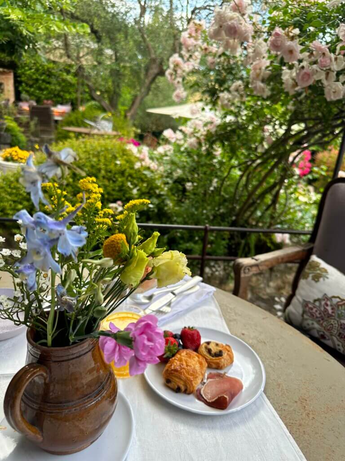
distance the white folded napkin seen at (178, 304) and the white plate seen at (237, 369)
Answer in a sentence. The white plate seen at (237, 369) lies at a distance from the white folded napkin seen at (178, 304) of about 21.3 cm.
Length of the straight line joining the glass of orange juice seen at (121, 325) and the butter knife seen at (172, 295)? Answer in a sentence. The direct distance between the glass of orange juice seen at (121, 325) and the butter knife seen at (172, 295) works out to 15.1 cm.
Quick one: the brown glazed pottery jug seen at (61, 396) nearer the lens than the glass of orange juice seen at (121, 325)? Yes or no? Yes
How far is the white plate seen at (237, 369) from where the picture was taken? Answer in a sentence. From the look of it, the white plate seen at (237, 369) is 86.0 cm from the camera.
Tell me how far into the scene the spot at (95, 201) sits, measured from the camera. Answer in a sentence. The scene depth at the spot at (95, 201) is 63.7 cm.
